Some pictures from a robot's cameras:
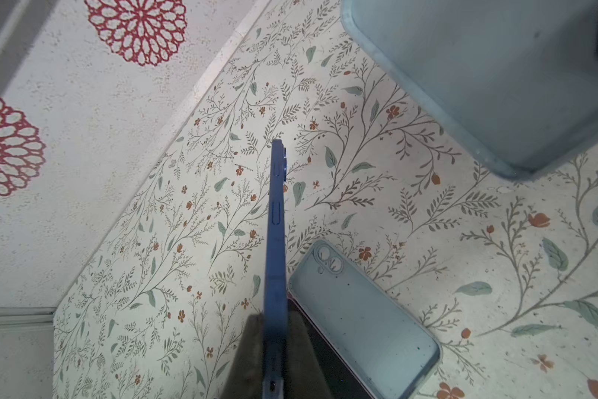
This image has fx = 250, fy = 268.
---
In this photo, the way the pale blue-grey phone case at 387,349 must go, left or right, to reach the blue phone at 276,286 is left.
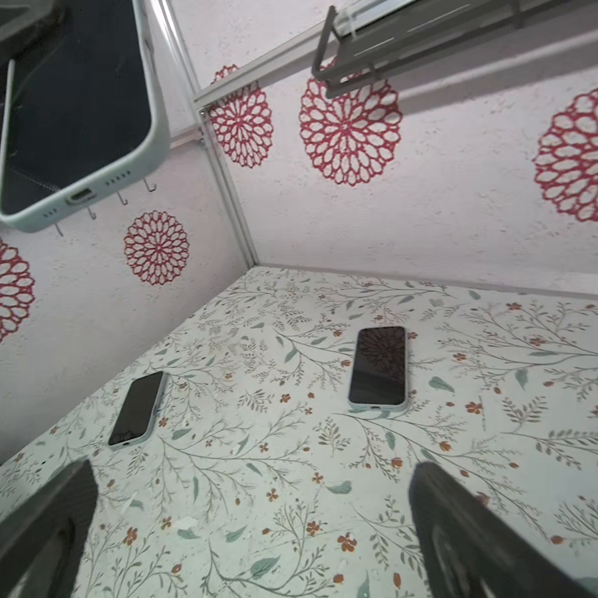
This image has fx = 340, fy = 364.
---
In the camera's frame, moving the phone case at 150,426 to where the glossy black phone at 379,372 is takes 341 millimetres right, 101 millimetres up and 83 millimetres back.
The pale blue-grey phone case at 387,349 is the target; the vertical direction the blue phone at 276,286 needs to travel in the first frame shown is down.
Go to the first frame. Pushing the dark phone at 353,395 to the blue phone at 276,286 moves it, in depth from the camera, closer
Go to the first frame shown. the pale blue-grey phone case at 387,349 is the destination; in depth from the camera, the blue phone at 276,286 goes farther
